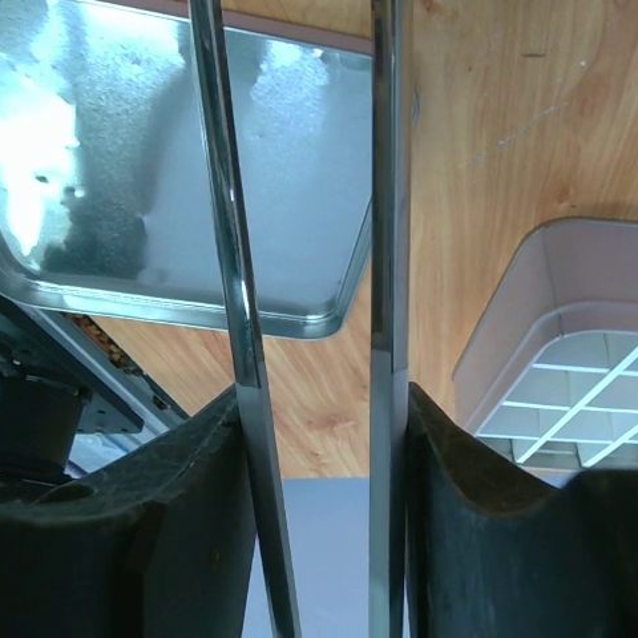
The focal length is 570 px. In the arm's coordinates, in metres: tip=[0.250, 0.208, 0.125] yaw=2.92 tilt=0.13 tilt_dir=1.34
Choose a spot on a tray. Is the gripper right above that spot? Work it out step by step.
Tray: at (36, 93)
Where the gripper would land: (337, 115)
Error right in the image ≈ -0.109 m
Error up in the image ≈ 0.007 m
Image right, in the arm's axes = (cos(yaw), sin(yaw)) = (cos(2.92), sin(2.92)) = (-0.976, 0.220)
Image up, in the arm's axes = (-sin(yaw), cos(yaw)) = (-0.220, -0.976)
Move = error right × image right + error up × image up = -0.109 × (-0.976, 0.220) + 0.007 × (-0.220, -0.976) = (0.105, -0.031) m
New position = tip + move = (0.250, 0.208) + (0.105, -0.031) = (0.355, 0.177) m
Distance to move = √(0.105² + (-0.031)²) = 0.109 m
Lined up (within 0.02 m)? 0.109 ≥ 0.02, so no
